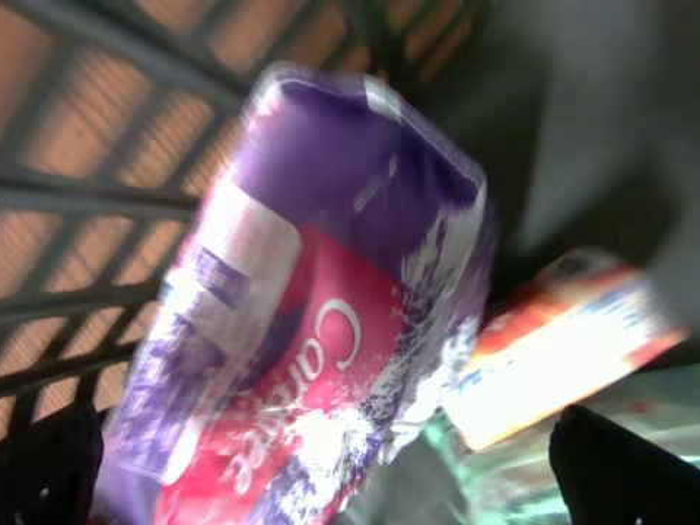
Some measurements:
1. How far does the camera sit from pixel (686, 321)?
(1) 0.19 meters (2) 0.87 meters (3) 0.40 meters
(1)
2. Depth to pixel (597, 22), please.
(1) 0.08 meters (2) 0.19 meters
(2)
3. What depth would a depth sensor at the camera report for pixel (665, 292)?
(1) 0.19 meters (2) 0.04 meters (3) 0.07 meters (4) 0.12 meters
(1)
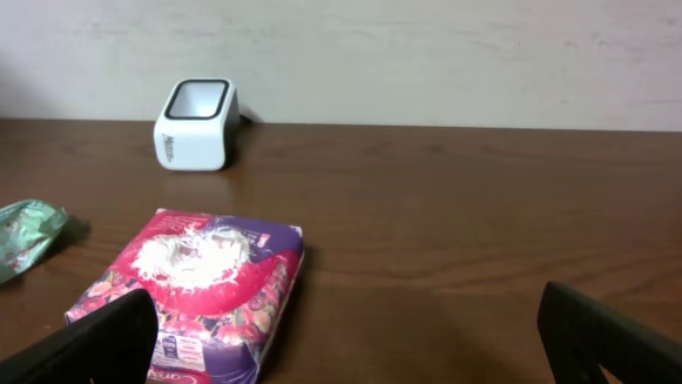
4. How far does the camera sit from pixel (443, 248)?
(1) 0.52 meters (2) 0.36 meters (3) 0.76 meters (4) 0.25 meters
(2)
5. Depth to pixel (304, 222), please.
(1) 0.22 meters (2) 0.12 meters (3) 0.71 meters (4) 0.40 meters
(4)
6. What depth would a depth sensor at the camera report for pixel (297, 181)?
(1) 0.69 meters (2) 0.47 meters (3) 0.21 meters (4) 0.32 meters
(2)
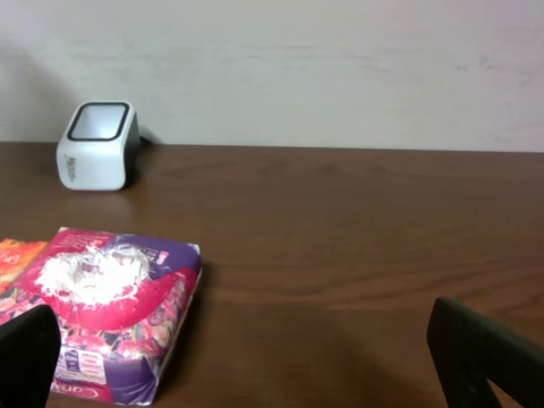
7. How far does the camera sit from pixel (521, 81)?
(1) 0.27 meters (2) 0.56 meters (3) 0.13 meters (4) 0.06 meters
(2)
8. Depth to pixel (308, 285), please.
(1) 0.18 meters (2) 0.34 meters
(2)
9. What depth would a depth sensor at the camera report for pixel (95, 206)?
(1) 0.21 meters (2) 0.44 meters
(2)
